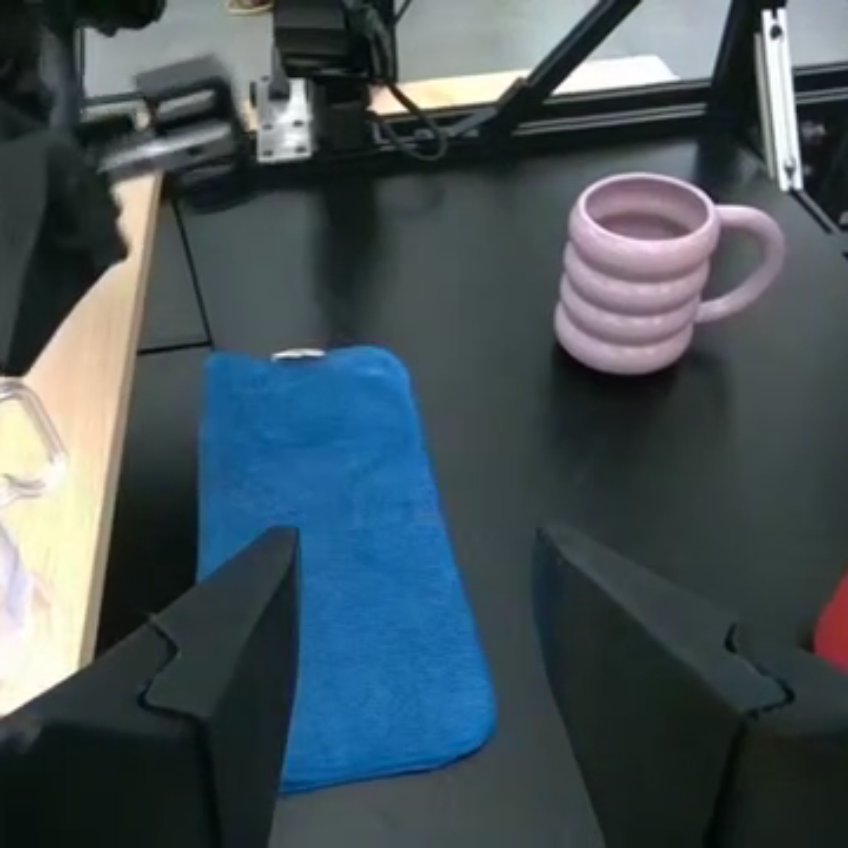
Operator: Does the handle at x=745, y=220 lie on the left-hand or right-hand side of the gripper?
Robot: Right.
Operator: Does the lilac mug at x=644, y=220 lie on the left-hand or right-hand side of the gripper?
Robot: Right.
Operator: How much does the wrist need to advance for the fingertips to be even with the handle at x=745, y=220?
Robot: About 38.0 cm.
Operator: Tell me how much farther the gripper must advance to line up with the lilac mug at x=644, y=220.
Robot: About 40.4 cm.
